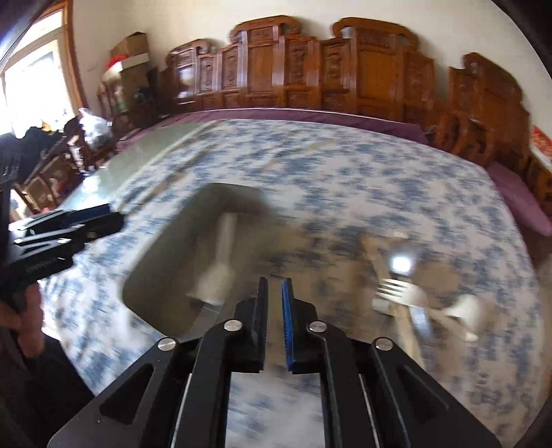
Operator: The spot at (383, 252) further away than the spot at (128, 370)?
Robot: Yes.
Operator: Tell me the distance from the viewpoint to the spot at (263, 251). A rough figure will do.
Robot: ~27 cm.
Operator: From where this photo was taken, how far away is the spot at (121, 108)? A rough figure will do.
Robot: ~125 cm.
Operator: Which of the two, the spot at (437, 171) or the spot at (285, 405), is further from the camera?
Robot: The spot at (437, 171).
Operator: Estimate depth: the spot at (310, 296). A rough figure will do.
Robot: ~22 cm.
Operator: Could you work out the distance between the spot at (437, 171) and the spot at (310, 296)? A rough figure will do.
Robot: ~44 cm.
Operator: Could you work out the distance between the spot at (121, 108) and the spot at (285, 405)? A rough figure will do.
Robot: ~213 cm.
